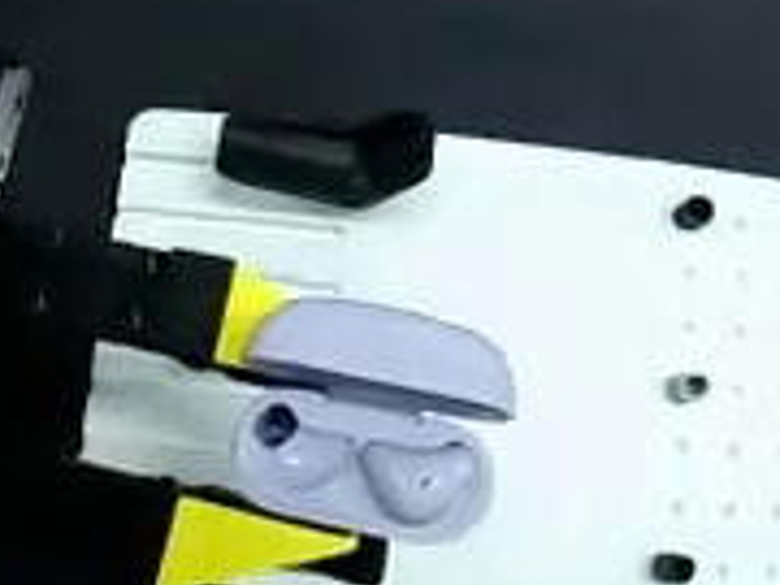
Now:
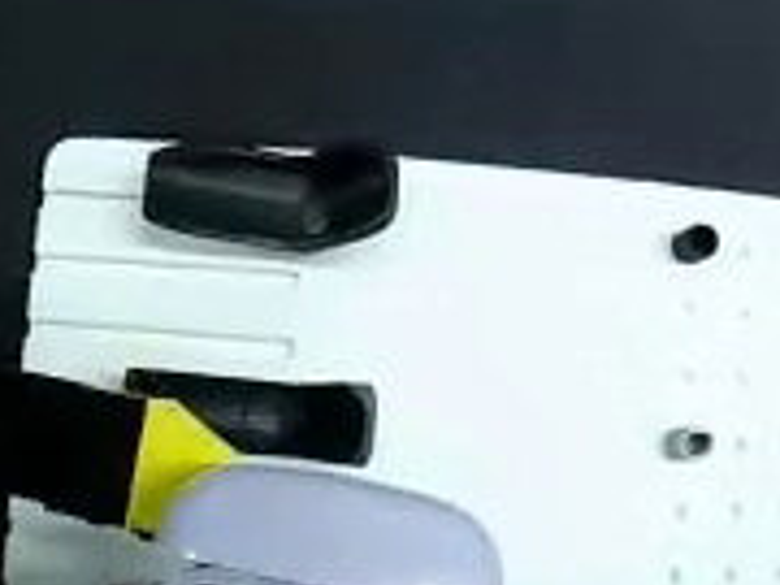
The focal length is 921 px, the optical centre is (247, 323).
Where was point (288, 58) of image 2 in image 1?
[339, 49]
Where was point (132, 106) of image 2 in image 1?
[201, 86]
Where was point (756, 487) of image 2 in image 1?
[751, 430]
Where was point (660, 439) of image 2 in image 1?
[663, 383]
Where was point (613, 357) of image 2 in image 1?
[620, 310]
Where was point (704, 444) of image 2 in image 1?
[702, 387]
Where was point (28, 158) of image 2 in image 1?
[112, 125]
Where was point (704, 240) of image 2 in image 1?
[701, 211]
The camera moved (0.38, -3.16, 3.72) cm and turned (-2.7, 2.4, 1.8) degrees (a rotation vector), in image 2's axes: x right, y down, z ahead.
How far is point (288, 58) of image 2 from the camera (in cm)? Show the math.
In image 1: (339, 49)
Lens distortion: too large to triangulate
Estimated depth ≈ 27.7 cm
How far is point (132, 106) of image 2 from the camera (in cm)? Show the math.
In image 1: (201, 86)
Lens distortion: small
Corrected for the turn = (201, 86) rotated by (2.7, -2.4, -1.8) degrees = (153, 40)
Disparity in y = 40 - 106 = -66 px
Pixels from centre = 40 - 323 = -283 px
Depth = (focal length · move down - pixels from centre · move ahead) / disparity = (921 · (-3.16) - (-283) · 3.72) / (-66) = (-2910.36 - (-1052.76)) / (-66) = -1857.6 / (-66) = 28.1 cm
